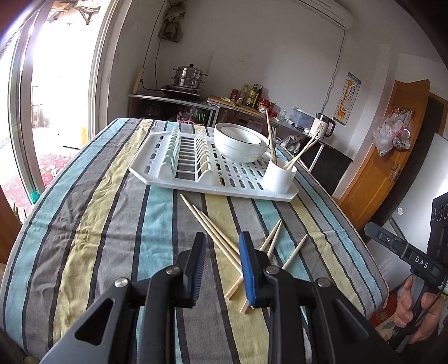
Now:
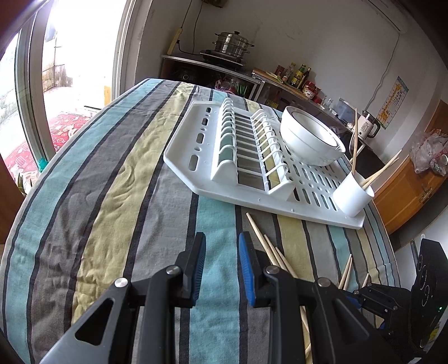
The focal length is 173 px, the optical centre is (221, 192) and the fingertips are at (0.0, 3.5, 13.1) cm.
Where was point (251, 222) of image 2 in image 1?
[183, 198]
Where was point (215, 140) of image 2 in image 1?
[163, 156]
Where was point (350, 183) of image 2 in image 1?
[272, 168]
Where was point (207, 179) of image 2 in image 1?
[154, 177]
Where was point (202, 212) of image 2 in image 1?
[151, 195]
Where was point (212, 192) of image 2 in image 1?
[156, 182]
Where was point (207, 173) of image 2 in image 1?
[155, 174]
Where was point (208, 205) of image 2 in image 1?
[156, 191]
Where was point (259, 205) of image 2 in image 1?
[188, 187]
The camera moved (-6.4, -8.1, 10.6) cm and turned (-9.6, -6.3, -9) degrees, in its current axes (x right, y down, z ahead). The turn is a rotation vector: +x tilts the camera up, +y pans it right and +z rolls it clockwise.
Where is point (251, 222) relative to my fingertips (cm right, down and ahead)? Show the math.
Match in image 1: (183, 198)
Lens distortion: small
Corrected for the turn = (183, 198) rotated by (9.6, 6.3, 9) degrees = (204, 165)
Shift in y = 165 − 222 = -57 px
Pixels from centre = 165 − 192 = -27 px
Depth = (focal length × move down − pixels from centre × move ahead) / shift = (173 × (-8.1) − (-27) × 10.6) / (-57) = (-1401.3 − (-286.2)) / (-57) = -1115.1 / (-57) = 19.6 cm
Right of the camera = (x − centre x) × depth / focal length = (251 − 221) × 19.6 / 173 = 3.4 cm
Down from the camera = (y − centre y) × depth / focal length = (222 − 192) × 19.6 / 173 = 3.4 cm
From the fingertips = (right, down, depth) − fingertips = (3.4, 3.4, 19.6) − (0.0, 3.5, 13.1) = (3.4, -0.1, 6.5) cm
Is that point where the fingertips would close? no
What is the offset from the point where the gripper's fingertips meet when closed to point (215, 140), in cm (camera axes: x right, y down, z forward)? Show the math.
Match in image 1: (163, 156)
Lens distortion: too large to triangulate
Estimated depth ≈ 26.4 cm
Right of the camera ≈ -0.9 cm
Down from the camera ≈ -8.2 cm
From the fingertips = (right, down, depth) − fingertips = (-0.9, -8.2, 26.4) − (0.0, 3.5, 13.1) = (-0.9, -11.7, 13.3) cm
Is that point where the fingertips would close? no
